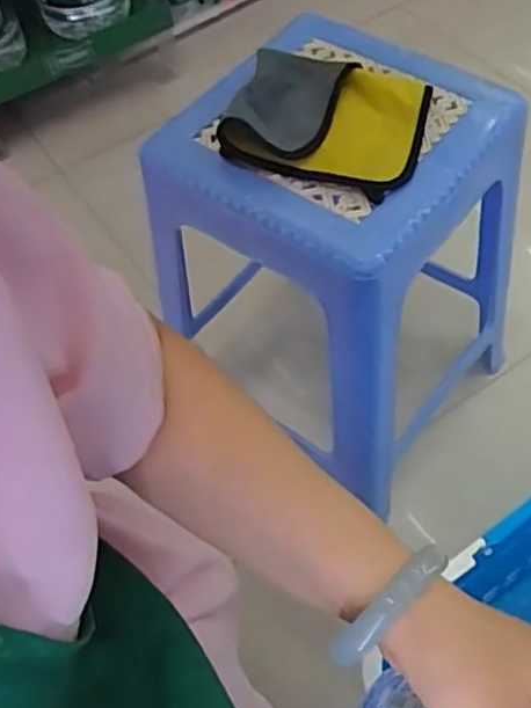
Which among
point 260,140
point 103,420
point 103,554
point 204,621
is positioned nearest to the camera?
point 103,420

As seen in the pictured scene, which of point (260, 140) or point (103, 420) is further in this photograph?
point (260, 140)

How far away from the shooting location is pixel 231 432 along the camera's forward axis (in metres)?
0.34

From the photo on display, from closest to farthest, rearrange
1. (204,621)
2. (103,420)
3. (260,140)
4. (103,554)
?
(103,420) → (103,554) → (204,621) → (260,140)

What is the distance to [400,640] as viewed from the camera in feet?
0.93

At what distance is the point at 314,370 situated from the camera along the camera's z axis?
1.09 m

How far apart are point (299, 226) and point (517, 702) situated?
1.386 feet

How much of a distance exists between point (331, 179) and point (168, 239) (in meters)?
0.18

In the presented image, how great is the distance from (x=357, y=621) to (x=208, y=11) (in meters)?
1.60

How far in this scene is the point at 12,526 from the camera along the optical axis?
0.698 ft

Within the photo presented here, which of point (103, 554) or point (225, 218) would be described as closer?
point (103, 554)

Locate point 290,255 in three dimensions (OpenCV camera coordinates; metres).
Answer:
(0.022, -0.082, 0.614)

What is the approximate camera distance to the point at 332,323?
64.6cm

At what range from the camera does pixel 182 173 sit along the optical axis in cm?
65.2

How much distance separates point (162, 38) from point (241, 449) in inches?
57.63

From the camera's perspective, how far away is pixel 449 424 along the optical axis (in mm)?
989

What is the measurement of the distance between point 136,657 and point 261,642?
0.49 metres

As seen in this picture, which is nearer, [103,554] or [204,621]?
[103,554]

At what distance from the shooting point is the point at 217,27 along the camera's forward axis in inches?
64.73

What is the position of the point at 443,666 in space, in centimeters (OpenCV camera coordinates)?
(7.1, 12.6, 27.3)

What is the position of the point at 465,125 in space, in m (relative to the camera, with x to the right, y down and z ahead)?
(0.181, -0.203, 0.644)

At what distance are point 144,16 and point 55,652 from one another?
1.37 meters

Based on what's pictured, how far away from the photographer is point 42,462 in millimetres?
207
